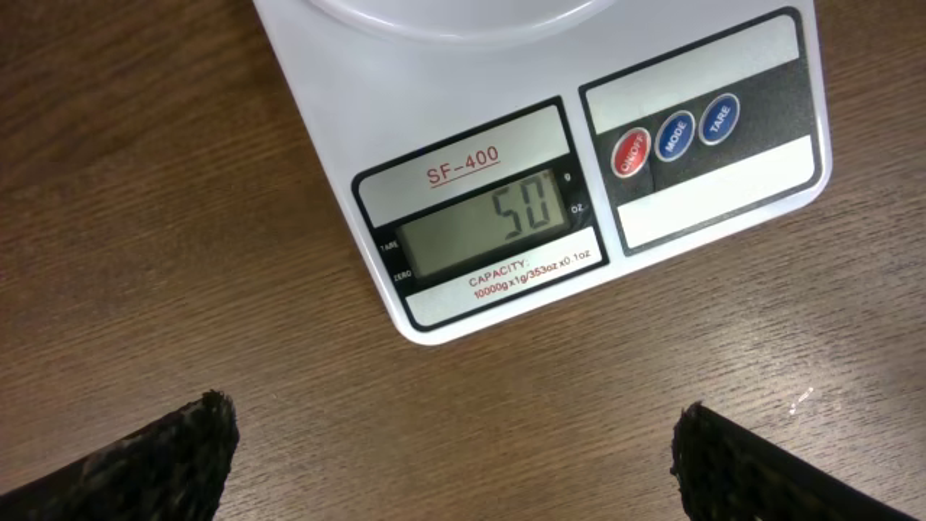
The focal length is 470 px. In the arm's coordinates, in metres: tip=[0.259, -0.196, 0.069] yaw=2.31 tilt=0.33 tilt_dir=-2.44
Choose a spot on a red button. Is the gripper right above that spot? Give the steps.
Red button: pixel (631, 149)
Where the gripper would land: (458, 337)
Offset right in the picture: about 0.054 m
Offset up in the picture: about 0.062 m
Picture right, in the arm's axes = (cos(yaw), sin(yaw)) = (cos(2.31), sin(2.31)) = (-0.674, 0.739)
Picture up, in the arm's axes = (-sin(yaw), cos(yaw)) = (-0.739, -0.674)
Move = offset right * picture right + offset up * picture up = 0.054 * (-0.674, 0.739) + 0.062 * (-0.739, -0.674) = (-0.082, -0.002) m
Target = tip + move = (0.259, -0.196) + (-0.082, -0.002) = (0.177, -0.198) m
Distance to move = sqrt((-0.082)^2 + (-0.002)^2) = 0.082 m
Lined up (within 0.02 m)? 0.082 >= 0.02, so no
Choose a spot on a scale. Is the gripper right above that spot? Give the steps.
Scale: pixel (557, 138)
Where the gripper would land: (458, 337)
Offset right in the picture: about 0.030 m
Offset up in the picture: about 0.065 m
Picture right, in the arm's axes = (cos(yaw), sin(yaw)) = (cos(2.31), sin(2.31)) = (-0.674, 0.739)
Picture up, in the arm's axes = (-sin(yaw), cos(yaw)) = (-0.739, -0.674)
Move = offset right * picture right + offset up * picture up = 0.030 * (-0.674, 0.739) + 0.065 * (-0.739, -0.674) = (-0.068, -0.022) m
Target = tip + move = (0.259, -0.196) + (-0.068, -0.022) = (0.191, -0.218) m
Distance to move = sqrt((-0.068)^2 + (-0.022)^2) = 0.071 m
Lined up (within 0.02 m)? 0.071 >= 0.02, so no
